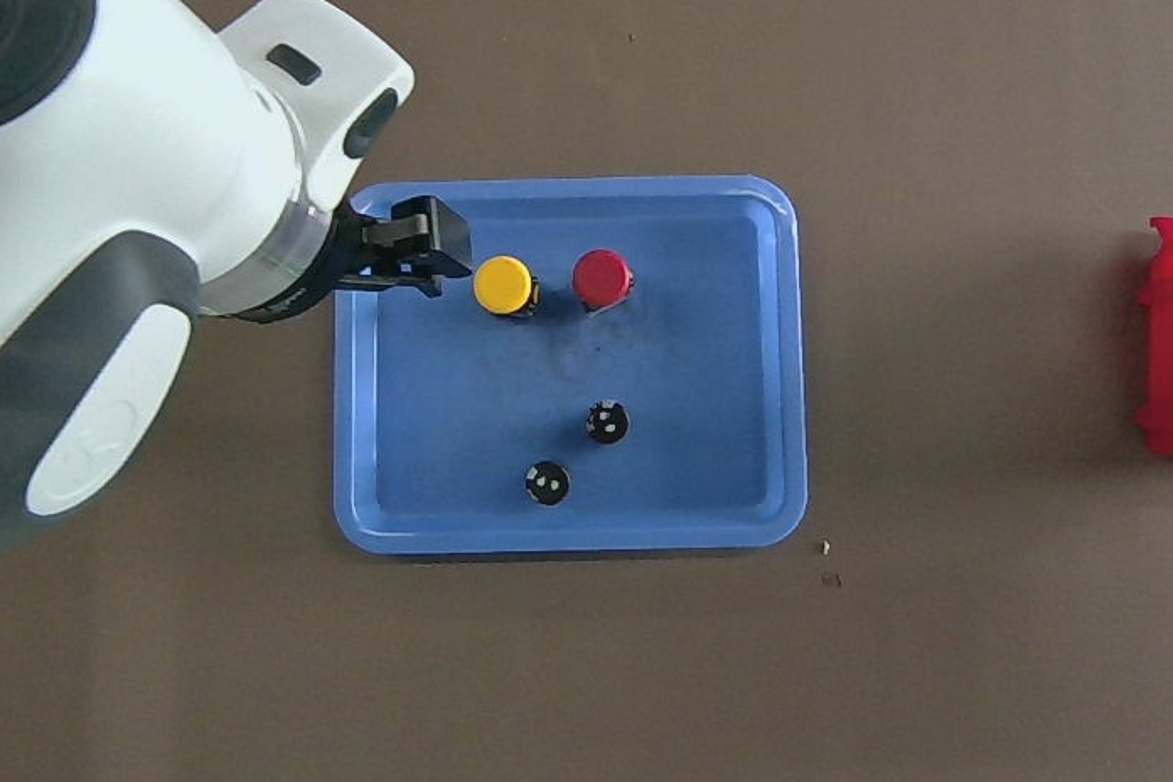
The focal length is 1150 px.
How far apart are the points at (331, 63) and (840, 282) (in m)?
0.505
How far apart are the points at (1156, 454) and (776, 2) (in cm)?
43.3
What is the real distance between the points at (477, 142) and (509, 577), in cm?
32.3
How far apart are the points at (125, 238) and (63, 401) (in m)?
0.048
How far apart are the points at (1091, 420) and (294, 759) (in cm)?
62.3
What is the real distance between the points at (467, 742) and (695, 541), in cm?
21.5
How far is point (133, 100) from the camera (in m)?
0.308
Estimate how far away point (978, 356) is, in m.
0.850
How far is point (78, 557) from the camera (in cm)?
83.1
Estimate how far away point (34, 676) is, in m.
0.815
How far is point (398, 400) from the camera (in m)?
0.847
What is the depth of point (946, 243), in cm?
85.5
